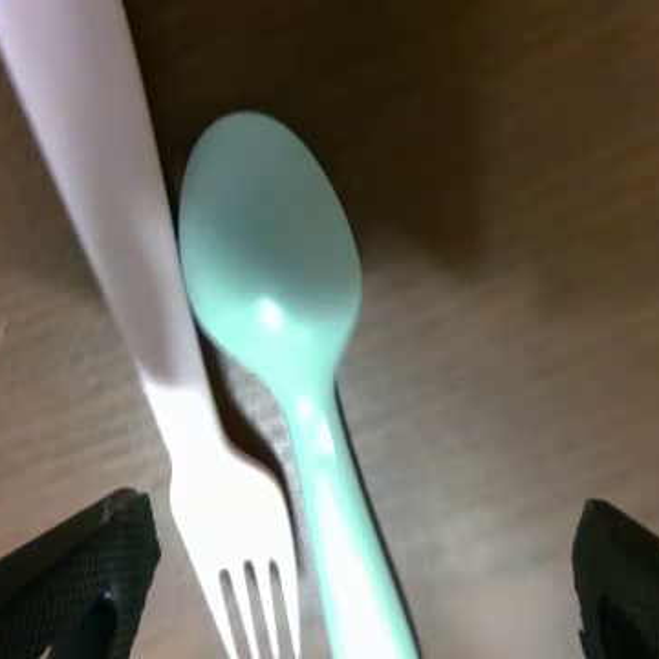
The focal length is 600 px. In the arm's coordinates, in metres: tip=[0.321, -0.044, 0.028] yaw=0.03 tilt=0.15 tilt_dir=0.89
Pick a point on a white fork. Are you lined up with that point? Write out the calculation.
White fork: pixel (172, 421)
Spot straight below the gripper: (340, 432)
Error right in the image: about -0.035 m
Error up in the image: about 0.006 m
Image right, in the arm's axes = (cos(yaw), sin(yaw)) = (cos(0.03), sin(0.03)) = (1.000, 0.030)
Image up, in the arm's axes = (-sin(yaw), cos(yaw)) = (-0.030, 1.000)
Move = error right * image right + error up * image up = -0.035 * (1.000, 0.030) + 0.006 * (-0.030, 1.000) = (-0.035, 0.005) m
Target = tip + move = (0.321, -0.044) + (-0.035, 0.005) = (0.286, -0.039) m
Distance to move = sqrt((-0.035)^2 + 0.005^2) = 0.035 m
Lined up (within 0.02 m)? 0.035 >= 0.02, so no
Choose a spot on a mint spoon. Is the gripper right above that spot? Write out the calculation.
Mint spoon: pixel (271, 257)
Spot straight below the gripper: (340, 432)
Error right in the image: about -0.013 m
Error up in the image: about 0.040 m
Image right, in the arm's axes = (cos(yaw), sin(yaw)) = (cos(0.03), sin(0.03)) = (1.000, 0.030)
Image up, in the arm's axes = (-sin(yaw), cos(yaw)) = (-0.030, 1.000)
Move = error right * image right + error up * image up = -0.013 * (1.000, 0.030) + 0.040 * (-0.030, 1.000) = (-0.014, 0.040) m
Target = tip + move = (0.321, -0.044) + (-0.014, 0.040) = (0.307, -0.004) m
Distance to move = sqrt((-0.014)^2 + 0.040^2) = 0.042 m
Lined up (within 0.02 m)? 0.042 >= 0.02, so no
